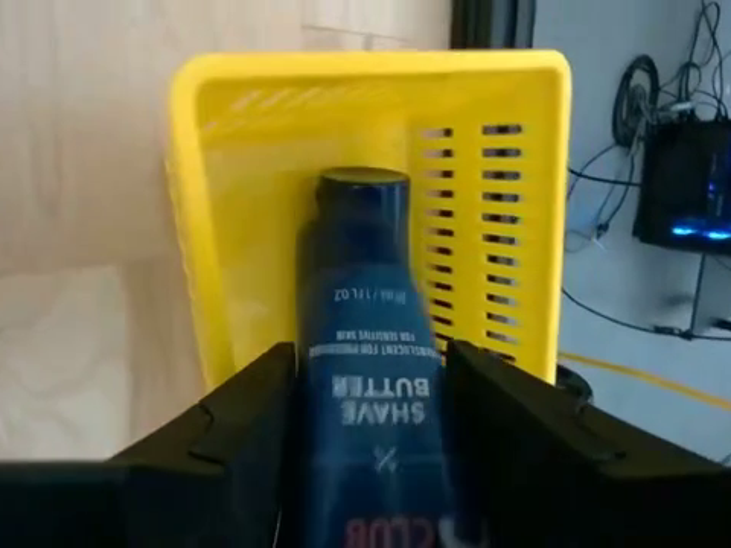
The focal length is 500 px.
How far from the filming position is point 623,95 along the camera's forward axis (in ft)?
6.03

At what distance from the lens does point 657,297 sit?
2.34 meters

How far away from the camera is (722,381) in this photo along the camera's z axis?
3.00m

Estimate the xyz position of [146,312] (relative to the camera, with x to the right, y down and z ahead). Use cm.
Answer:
(-6.5, 1.1, 14.2)

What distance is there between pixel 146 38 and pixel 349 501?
0.12m

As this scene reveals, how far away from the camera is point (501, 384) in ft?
0.28

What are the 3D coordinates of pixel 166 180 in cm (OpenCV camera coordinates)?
(-5.7, -2.7, 13.8)

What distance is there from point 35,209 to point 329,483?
0.10 meters

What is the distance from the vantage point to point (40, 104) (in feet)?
0.38

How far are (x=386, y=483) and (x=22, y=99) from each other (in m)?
0.12

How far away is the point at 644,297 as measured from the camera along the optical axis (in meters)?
2.27

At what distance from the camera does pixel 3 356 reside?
4.74 inches

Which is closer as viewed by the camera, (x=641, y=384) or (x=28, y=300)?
(x=28, y=300)

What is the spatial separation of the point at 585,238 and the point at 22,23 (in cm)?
200.5

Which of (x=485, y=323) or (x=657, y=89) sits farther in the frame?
(x=657, y=89)

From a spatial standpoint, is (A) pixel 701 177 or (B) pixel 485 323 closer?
(B) pixel 485 323

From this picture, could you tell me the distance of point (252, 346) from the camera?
16.0cm
